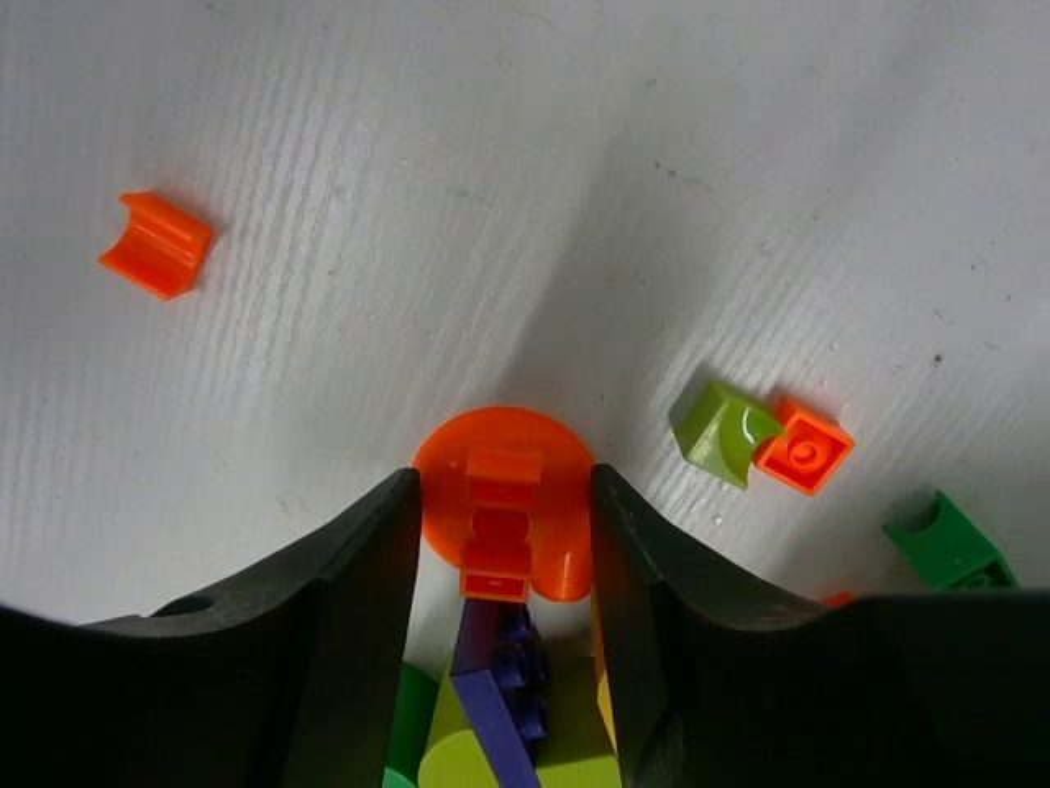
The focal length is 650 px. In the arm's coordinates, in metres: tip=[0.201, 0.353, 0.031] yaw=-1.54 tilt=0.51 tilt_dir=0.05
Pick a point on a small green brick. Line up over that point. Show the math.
Small green brick: at (727, 426)
Where the gripper would land: (505, 482)
Error right in the picture ≈ 0.048 m
Error up in the picture ≈ 0.017 m
Picture right, in the arm's axes = (cos(yaw), sin(yaw)) = (cos(-1.54), sin(-1.54)) = (0.031, -1.000)
Picture up, in the arm's axes = (-sin(yaw), cos(yaw)) = (1.000, 0.031)
Move = error right × picture right + error up × picture up = 0.048 × (0.031, -1.000) + 0.017 × (1.000, 0.031) = (0.018, -0.047) m
Goal = tip + move = (0.201, 0.353) + (0.018, -0.047) = (0.219, 0.306) m
Distance to move = √(0.018² + (-0.047)²) = 0.050 m
Lined up before moving (within 0.02 m)? 0.050 ≥ 0.02, so no
